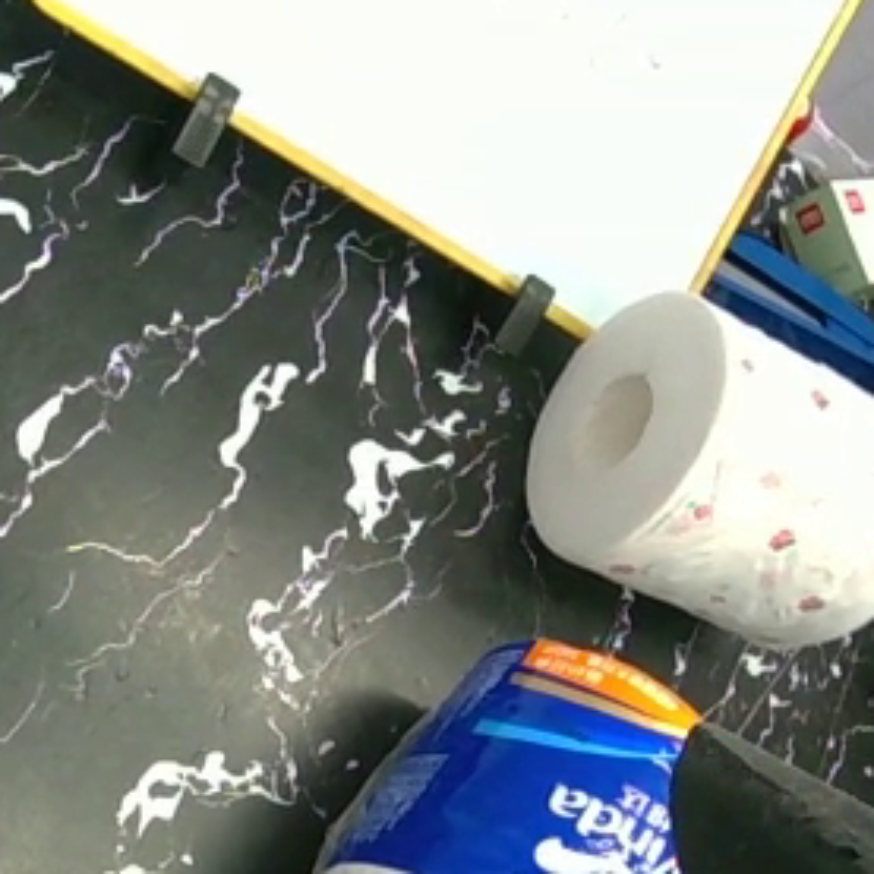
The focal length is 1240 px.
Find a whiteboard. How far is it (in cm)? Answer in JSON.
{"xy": [541, 39], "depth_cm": 46.4}
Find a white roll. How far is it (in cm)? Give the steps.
Location: (717, 474)
Opposite edges: (674, 605), (798, 357)
Apparent size = √((798 − 674)² + (605 − 357)²) = 277 px
Actual size ≈ 10.1 cm
Depth = focal length × actual size / apparent size = 1240 × 10.1 / 277 = 45.2 cm
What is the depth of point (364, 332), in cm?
48.2
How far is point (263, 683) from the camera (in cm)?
42.3
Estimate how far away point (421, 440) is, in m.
0.484
